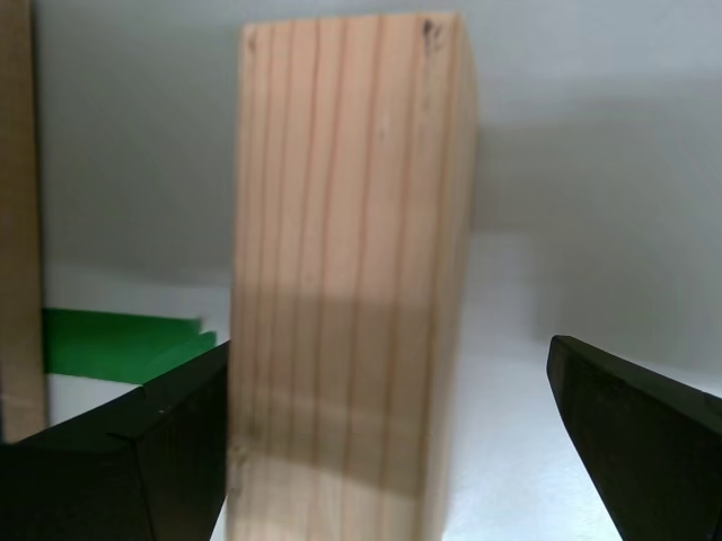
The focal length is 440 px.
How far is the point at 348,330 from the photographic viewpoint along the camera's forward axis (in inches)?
2.68

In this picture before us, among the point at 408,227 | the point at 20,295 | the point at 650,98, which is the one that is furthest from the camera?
the point at 20,295

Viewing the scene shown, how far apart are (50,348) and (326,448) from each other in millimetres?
158

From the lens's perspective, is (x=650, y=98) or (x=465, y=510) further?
(x=465, y=510)

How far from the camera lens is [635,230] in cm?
11.6

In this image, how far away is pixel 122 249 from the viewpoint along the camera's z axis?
159 millimetres

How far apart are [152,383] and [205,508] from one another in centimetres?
2.5

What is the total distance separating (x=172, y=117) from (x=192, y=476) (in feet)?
0.396

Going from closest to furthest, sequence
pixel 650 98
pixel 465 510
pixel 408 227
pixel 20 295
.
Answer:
pixel 408 227 → pixel 650 98 → pixel 465 510 → pixel 20 295

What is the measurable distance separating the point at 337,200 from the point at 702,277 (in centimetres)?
10.3

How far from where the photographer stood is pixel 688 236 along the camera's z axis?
0.113 meters

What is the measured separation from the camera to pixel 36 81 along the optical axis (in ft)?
0.529

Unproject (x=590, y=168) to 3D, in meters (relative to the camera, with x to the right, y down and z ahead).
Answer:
(0.060, -0.028, 0.117)

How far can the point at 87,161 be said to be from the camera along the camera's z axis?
0.159 metres

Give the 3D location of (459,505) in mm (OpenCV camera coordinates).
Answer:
(28, 71, 133)

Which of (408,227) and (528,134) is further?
(528,134)

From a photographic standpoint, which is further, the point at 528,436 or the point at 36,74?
the point at 36,74

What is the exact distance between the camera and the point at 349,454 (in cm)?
7.0

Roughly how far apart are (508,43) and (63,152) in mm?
159

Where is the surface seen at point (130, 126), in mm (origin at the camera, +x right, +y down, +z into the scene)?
(-84, -51, 153)

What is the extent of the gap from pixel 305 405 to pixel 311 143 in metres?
0.042

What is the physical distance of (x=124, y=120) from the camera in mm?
153

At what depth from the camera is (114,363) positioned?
166 millimetres
